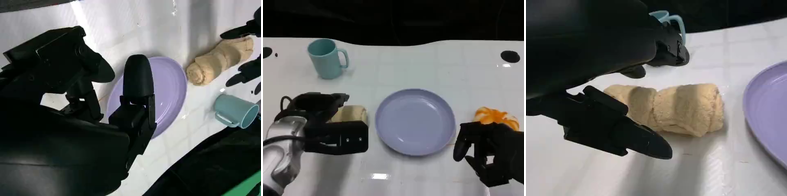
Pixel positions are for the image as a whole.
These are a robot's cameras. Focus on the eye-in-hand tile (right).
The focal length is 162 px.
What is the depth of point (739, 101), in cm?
22.6
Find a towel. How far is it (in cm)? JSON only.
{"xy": [677, 108], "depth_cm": 17.7}
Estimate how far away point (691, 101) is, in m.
0.17
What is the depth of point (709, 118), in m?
0.17
